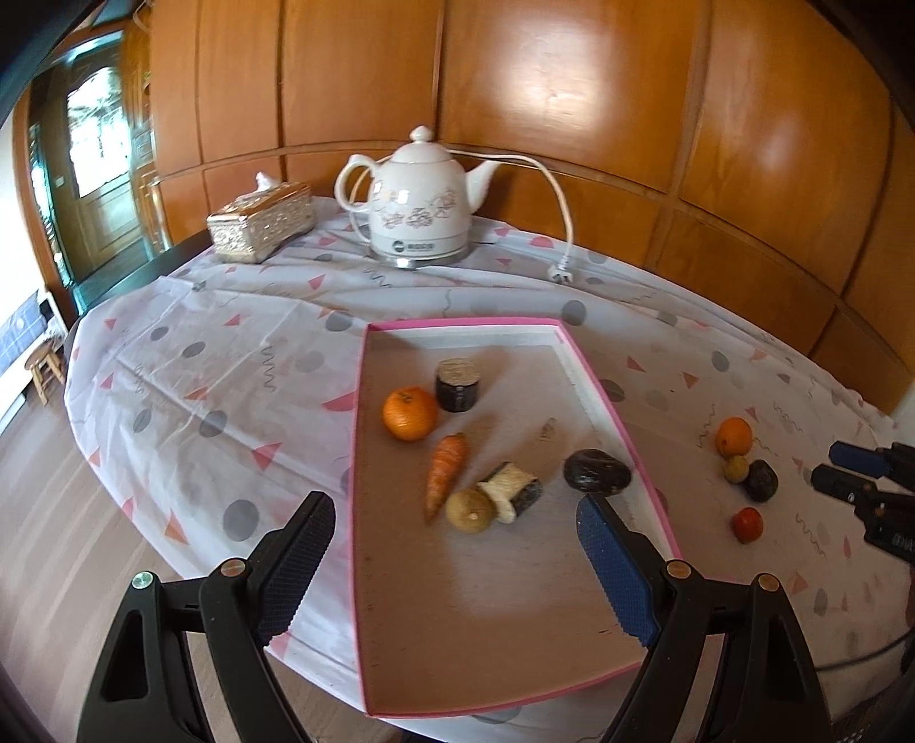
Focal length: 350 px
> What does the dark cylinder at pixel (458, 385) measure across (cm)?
3.5 cm.
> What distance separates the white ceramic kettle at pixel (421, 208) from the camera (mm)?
406 mm.
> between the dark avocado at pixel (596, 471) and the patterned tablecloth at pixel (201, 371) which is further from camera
The patterned tablecloth.
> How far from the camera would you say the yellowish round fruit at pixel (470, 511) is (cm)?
19.8 cm.
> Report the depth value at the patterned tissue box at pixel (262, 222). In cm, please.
45.6 cm.
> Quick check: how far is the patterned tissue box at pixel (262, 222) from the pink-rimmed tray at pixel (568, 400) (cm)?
52.6 cm.
